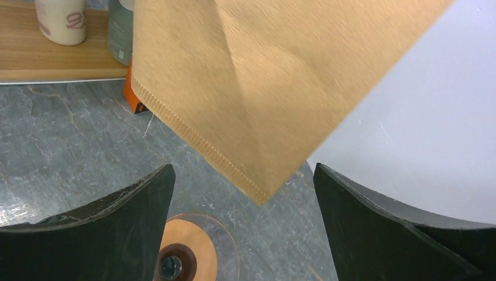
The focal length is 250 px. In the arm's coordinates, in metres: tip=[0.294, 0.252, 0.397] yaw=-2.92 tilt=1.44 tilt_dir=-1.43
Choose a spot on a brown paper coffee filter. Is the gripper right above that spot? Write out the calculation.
Brown paper coffee filter: at (255, 69)
Going straight down, the gripper lands at: (243, 170)
Offset right in the picture ≈ -0.028 m, after correcting for the viewing angle (in raw pixels, the point is right of the landing spot)
Offset up in the picture ≈ 0.013 m
Picture right, in the arm's axes = (cos(yaw), sin(yaw)) = (cos(-2.92), sin(-2.92)) = (-0.976, -0.220)
Picture up, in the arm's axes = (-sin(yaw), cos(yaw)) = (0.220, -0.976)
Move = offset right · picture right + offset up · picture up = -0.028 · (-0.976, -0.220) + 0.013 · (0.220, -0.976) = (0.030, -0.007) m
Goal = tip + move = (0.294, 0.252) + (0.030, -0.007) = (0.324, 0.245) m
Length of the move = √(0.030² + (-0.007)²) = 0.031 m
Lined up (within 0.02 m)? 0.031 ≥ 0.02, so no
